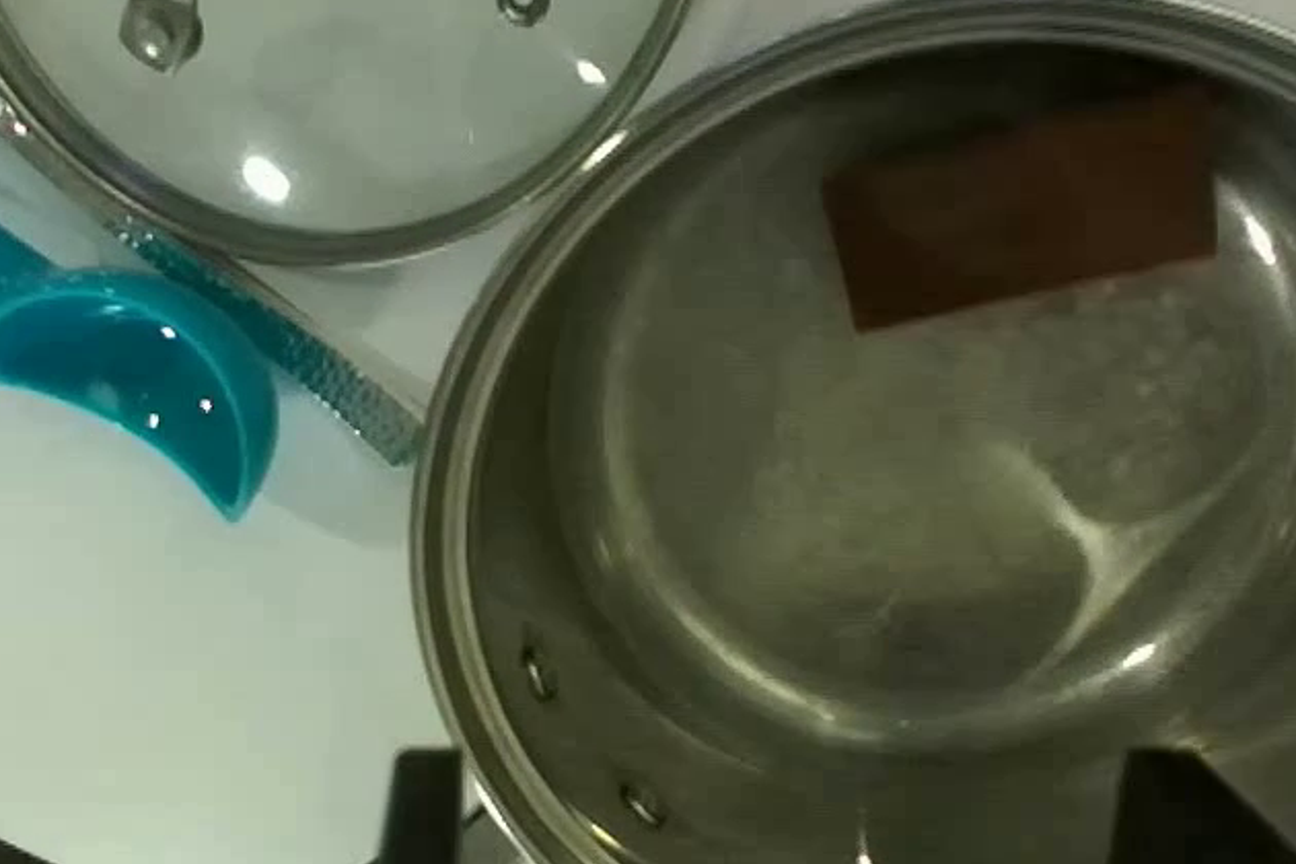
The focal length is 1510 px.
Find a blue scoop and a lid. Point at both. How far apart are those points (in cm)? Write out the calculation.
Blue scoop: pixel (105, 338), depth ≈ 32.8 cm
Lid: pixel (371, 70), depth ≈ 31.6 cm
Offset in the image plane ≈ 7.9 cm
Depth offset = 32.8 − 31.6 = 1.2 cm
Distance = √(offset in the image plane² + depth offset²) = √(7.9² + 1.2²) = 8.0 cm
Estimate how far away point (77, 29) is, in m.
0.326
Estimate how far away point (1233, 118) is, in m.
0.280
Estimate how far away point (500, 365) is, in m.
0.242
